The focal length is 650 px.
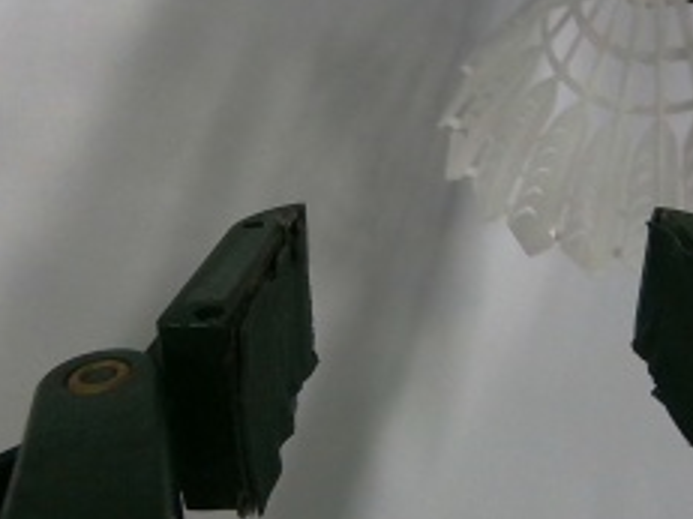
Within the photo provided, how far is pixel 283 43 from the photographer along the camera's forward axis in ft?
0.632

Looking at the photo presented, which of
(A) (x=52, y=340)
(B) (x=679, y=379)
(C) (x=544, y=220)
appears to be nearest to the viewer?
(B) (x=679, y=379)

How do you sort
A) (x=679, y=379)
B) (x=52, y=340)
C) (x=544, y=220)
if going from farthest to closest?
(x=52, y=340), (x=544, y=220), (x=679, y=379)

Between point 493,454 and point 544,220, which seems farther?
point 493,454

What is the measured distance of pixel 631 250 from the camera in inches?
4.59

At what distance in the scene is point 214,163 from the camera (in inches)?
7.28

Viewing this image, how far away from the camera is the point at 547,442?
0.180m

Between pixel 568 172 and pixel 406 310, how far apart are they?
0.077 metres

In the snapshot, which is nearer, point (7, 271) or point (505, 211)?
point (505, 211)

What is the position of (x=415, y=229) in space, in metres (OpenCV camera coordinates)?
(0.020, -0.009, 0.187)

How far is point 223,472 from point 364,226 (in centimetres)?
11.5

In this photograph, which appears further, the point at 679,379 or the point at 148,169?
the point at 148,169

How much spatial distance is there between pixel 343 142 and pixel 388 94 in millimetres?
21

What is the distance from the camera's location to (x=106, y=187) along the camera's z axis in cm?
18.1

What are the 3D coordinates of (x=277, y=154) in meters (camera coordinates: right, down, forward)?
(-0.019, -0.030, 0.187)

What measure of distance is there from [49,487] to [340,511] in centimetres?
12.6

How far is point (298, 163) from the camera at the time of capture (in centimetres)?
18.7

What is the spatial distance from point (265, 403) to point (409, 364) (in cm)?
10.1

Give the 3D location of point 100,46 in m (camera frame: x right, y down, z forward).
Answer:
(-0.068, -0.060, 0.187)

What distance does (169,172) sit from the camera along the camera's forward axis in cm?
18.3

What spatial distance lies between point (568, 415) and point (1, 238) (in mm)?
159

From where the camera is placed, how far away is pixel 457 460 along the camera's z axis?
0.177 m

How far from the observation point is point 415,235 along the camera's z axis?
0.612ft
